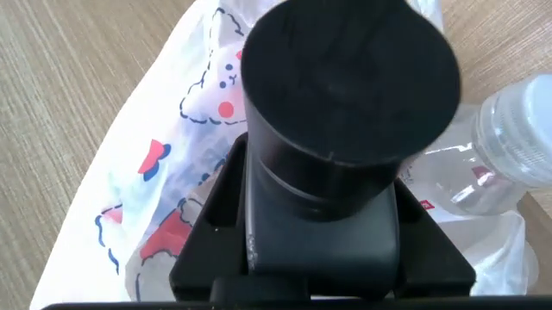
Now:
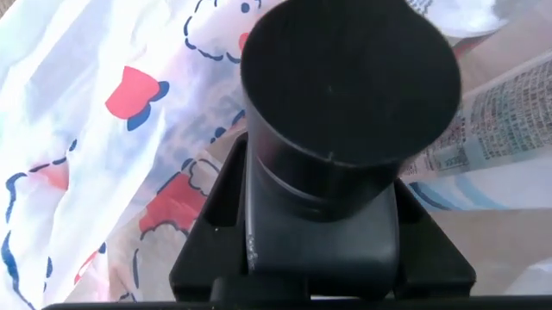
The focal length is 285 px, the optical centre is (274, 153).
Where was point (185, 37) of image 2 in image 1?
[180, 110]
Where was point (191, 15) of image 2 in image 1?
[185, 96]
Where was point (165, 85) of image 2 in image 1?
[167, 147]
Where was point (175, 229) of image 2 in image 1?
[169, 255]
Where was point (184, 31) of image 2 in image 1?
[179, 107]
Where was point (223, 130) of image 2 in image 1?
[208, 175]
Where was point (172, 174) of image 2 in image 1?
[170, 210]
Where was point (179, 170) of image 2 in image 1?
[175, 207]
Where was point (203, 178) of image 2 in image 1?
[191, 213]
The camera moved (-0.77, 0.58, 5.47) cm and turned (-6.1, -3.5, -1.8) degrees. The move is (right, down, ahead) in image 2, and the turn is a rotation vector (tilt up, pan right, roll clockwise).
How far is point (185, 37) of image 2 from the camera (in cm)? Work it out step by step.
Match in image 1: (180, 110)
Lens distortion: small
Corrected for the turn = (180, 110) rotated by (6.1, 3.5, 1.8) degrees = (199, 77)
Disparity in y = 77 − 37 = 40 px
Pixels from centre = 77 − 153 = -76 px
Depth = (focal length × move down − pixels from centre × move ahead) ÷ disparity = (285 × 0.58 − (-76) × 5.47) ÷ 40 = (165.3 − (-415.72)) ÷ 40 = 581.02 ÷ 40 = 14.5 cm
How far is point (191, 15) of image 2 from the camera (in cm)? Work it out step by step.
Match in image 1: (185, 96)
Lens distortion: small
Corrected for the turn = (185, 96) rotated by (6.1, 3.5, 1.8) degrees = (204, 62)
Disparity in y = 62 − 15 = 47 px
Pixels from centre = 62 − 153 = -91 px
Depth = (focal length × move down − pixels from centre × move ahead) ÷ disparity = (285 × 0.58 − (-91) × 5.47) ÷ 47 = (165.3 − (-497.77)) ÷ 47 = 663.07 ÷ 47 = 14.1 cm
